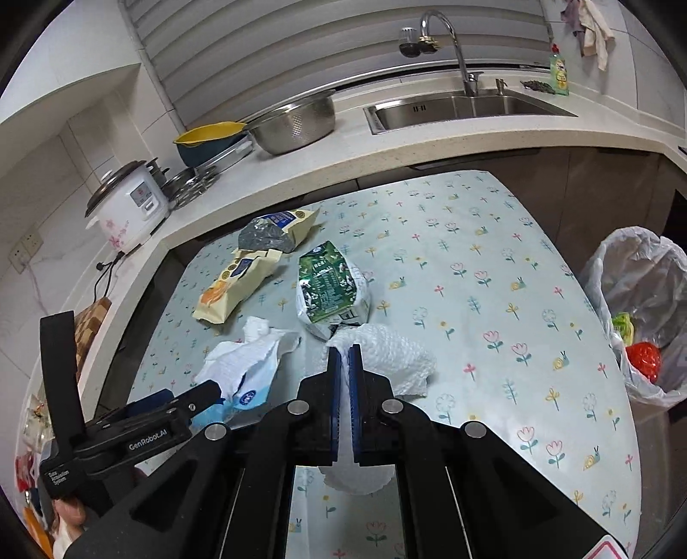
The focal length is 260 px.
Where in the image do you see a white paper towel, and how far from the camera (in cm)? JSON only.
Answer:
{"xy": [387, 357], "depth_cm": 15.7}

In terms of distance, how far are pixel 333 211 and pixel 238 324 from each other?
253 millimetres

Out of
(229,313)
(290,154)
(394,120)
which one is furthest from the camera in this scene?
(394,120)

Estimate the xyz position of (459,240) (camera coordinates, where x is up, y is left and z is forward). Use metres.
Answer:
(0.062, -0.144, 0.312)

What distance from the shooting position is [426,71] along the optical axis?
0.727m

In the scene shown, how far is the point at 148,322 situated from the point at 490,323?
63.7 cm

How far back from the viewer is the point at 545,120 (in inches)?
14.79

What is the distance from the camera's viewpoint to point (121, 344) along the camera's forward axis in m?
0.393

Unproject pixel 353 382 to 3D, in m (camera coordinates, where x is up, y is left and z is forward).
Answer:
(-0.034, -0.003, 0.095)

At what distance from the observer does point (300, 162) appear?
520 mm

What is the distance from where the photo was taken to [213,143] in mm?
699

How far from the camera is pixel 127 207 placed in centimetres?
52.0

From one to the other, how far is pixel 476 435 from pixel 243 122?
3.832 feet

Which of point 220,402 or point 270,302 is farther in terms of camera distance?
point 270,302

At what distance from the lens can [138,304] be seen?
459mm

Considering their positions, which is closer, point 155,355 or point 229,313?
point 229,313

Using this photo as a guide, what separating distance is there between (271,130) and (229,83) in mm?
524

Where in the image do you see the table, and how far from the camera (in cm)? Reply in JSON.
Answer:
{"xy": [494, 241], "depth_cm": 29.1}

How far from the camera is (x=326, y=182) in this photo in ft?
1.558
